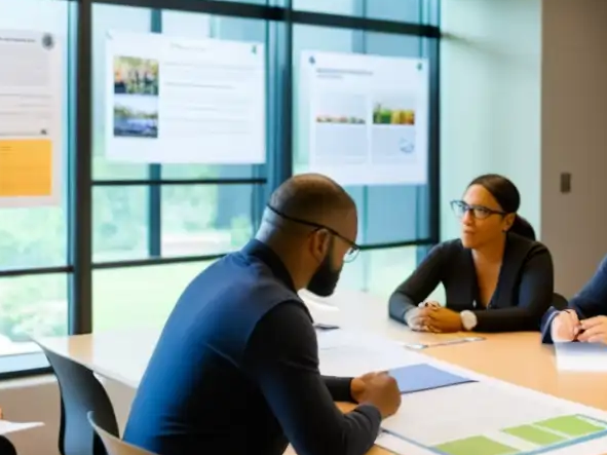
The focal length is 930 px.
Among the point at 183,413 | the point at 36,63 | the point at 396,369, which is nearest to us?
the point at 183,413

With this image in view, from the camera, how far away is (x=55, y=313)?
434 centimetres

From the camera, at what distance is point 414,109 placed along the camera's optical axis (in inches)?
218

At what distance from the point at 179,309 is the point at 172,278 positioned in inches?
105

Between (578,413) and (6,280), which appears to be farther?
(6,280)

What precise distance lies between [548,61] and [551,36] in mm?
137

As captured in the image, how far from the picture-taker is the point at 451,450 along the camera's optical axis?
1871 mm

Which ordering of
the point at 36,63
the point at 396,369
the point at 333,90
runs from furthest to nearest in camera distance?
the point at 333,90 → the point at 36,63 → the point at 396,369

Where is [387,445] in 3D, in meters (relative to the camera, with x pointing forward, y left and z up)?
(1.93, -0.17, -0.45)

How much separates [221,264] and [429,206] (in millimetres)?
3735

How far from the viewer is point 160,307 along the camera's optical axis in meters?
4.65

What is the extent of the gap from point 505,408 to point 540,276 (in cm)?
118

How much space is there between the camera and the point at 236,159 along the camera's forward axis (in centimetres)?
477

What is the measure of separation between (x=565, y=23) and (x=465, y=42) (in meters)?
0.61

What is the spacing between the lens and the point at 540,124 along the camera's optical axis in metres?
5.07

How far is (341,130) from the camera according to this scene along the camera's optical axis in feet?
17.1

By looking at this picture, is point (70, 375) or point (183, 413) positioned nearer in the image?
point (183, 413)

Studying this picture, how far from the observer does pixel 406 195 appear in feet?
18.3

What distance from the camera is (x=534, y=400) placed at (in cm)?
220

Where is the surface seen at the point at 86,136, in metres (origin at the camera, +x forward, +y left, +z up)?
(4.29, 0.99, 0.42)

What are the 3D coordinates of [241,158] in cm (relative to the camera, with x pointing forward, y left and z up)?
(479, 32, 35)

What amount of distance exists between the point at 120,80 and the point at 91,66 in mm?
153

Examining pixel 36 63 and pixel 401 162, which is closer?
pixel 36 63
